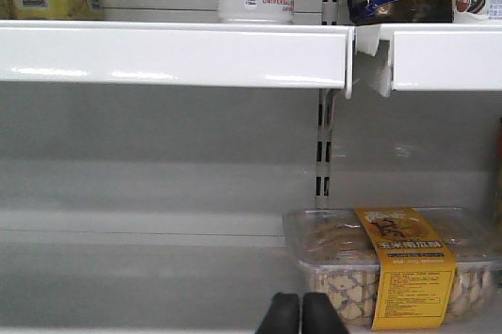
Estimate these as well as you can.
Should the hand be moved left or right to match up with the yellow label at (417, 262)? right
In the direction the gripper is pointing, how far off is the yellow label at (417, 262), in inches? 11.6
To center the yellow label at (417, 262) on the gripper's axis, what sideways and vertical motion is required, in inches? right: 4.5, down: 5.3
